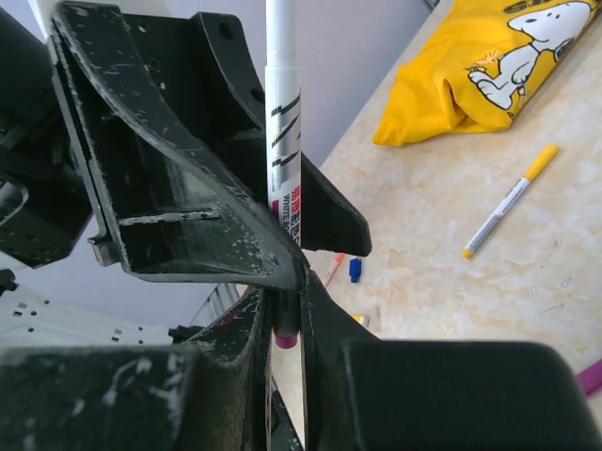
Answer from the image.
Operator: Along the viewing direction, how far away is point (36,295) (centimetres)? Reply in plain English.
Robot: Estimated at 42.1 centimetres.
Operator: Along the viewing direction, how far away is point (18,215) (centimetres)? Reply in plain English.
Robot: Estimated at 22.0 centimetres.
Operator: Along the viewing direction, how far away is point (405,70) (centimetres)? Reply in plain English.
Robot: Estimated at 57.5 centimetres.
Operator: Along the viewing direction, how far away is point (258,186) (centimetres)? Reply in plain English.
Robot: Estimated at 15.0 centimetres.
Operator: Along the viewing direction, how far away is point (339,184) (centimetres)? Reply in plain English.
Robot: Estimated at 65.4 centimetres.
Operator: Along the viewing direction, how far away is point (485,85) (centimetres)? Reply in plain English.
Robot: Estimated at 40.4 centimetres.
